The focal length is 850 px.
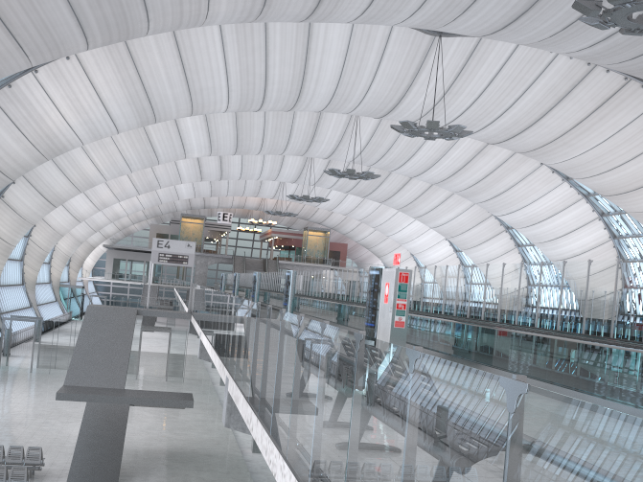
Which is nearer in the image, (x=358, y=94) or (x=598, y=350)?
(x=598, y=350)

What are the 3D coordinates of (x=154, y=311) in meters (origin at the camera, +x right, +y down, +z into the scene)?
(-5.83, 2.49, 29.87)

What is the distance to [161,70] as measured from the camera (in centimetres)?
4269

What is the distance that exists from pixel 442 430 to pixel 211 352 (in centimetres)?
1399

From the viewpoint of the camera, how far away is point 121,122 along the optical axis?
46.1 metres

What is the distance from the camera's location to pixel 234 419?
38.8ft

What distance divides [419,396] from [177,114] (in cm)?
4625

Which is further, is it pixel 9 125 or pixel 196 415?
pixel 9 125

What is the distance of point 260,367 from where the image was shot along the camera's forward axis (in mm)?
8193

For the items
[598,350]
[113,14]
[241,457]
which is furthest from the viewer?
[241,457]

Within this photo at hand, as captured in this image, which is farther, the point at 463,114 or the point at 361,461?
the point at 463,114

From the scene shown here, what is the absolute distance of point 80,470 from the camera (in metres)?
25.1

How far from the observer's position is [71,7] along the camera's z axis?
26.6 meters

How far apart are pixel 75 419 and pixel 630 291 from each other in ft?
89.5

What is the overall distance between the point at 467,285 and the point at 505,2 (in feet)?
45.8

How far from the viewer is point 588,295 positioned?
48.0 feet

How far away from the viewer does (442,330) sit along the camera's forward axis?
17.5m

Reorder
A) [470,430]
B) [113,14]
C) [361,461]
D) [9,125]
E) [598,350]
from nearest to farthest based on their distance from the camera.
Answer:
[470,430] → [361,461] → [598,350] → [113,14] → [9,125]

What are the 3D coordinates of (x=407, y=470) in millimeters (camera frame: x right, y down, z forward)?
(328, 873, 3180)

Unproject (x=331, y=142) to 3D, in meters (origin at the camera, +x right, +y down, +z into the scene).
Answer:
(0.75, -7.46, 64.88)

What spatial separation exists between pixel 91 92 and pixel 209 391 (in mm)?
17215

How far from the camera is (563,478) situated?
1966mm

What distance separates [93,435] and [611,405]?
2027 centimetres
